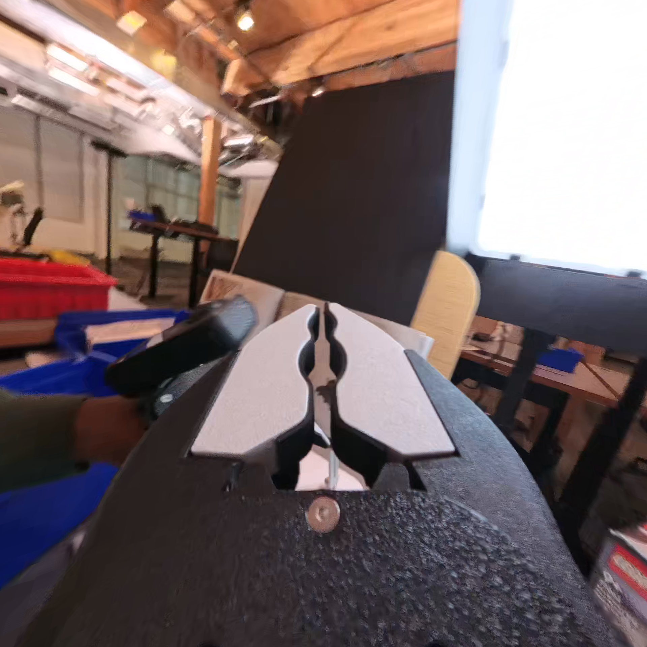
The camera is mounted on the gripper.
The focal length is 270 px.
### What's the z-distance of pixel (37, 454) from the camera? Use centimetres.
18.2 centimetres

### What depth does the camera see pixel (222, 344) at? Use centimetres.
14.7 centimetres

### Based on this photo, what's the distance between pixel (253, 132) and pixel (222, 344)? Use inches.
199.7 inches

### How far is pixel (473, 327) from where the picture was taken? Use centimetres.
156.0 centimetres

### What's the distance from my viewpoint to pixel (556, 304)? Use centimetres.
30.6 centimetres

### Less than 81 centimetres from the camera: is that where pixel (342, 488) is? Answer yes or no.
Yes

